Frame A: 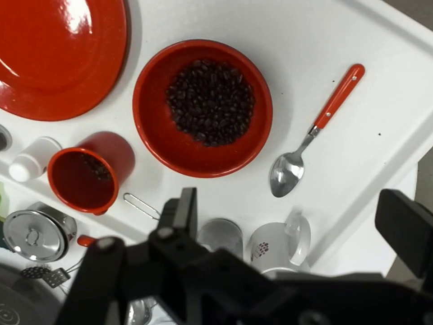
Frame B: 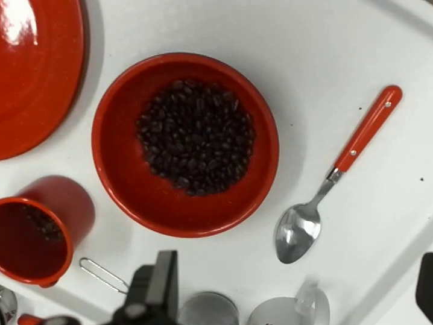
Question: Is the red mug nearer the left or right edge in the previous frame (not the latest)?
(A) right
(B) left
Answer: B

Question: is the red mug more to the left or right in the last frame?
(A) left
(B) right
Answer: A

